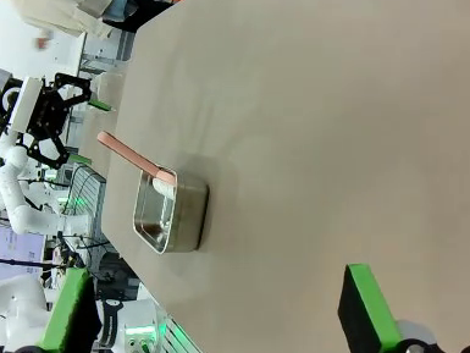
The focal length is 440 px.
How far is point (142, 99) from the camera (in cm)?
104.5
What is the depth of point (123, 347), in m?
1.055
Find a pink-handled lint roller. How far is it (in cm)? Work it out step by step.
Position in the image: (104, 137)
Edge pixels: (98, 134), (175, 183)
Size in the image = √((175 − 98)² + (183 − 134)²) = 91 px
True size ≈ 13.9 cm
Depth = focal length × true size / size in the image = 440 × 13.9 / 91 = 67.2 cm
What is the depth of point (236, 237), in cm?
56.1
